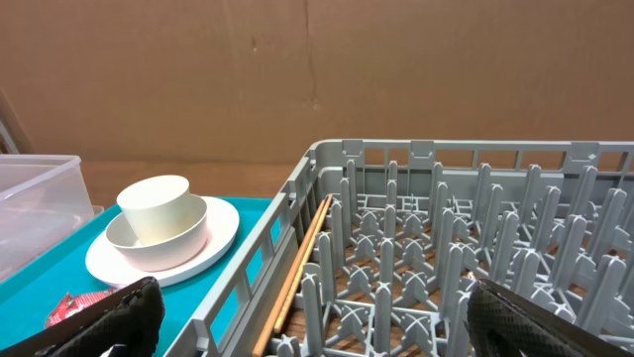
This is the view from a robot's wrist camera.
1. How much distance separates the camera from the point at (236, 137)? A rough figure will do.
It's about 664 mm away.
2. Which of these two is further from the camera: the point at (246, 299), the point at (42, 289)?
The point at (42, 289).
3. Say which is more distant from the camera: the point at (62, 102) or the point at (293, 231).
Looks like the point at (62, 102).
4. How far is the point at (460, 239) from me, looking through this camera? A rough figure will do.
It's about 372 mm away.
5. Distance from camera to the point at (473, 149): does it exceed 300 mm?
Yes.
